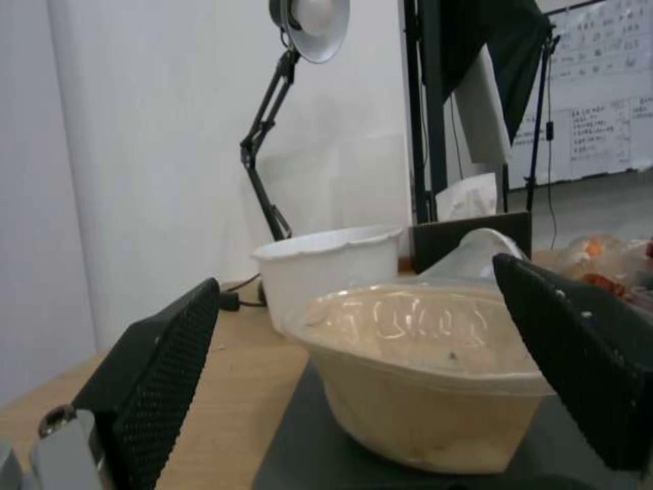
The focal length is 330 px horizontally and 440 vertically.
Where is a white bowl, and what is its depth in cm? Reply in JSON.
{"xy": [330, 268], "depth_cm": 39.7}
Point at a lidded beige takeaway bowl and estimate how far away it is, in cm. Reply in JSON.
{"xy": [422, 381], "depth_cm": 16.2}
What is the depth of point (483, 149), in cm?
135.9
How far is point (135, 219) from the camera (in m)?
0.89
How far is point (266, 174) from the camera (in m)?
0.82
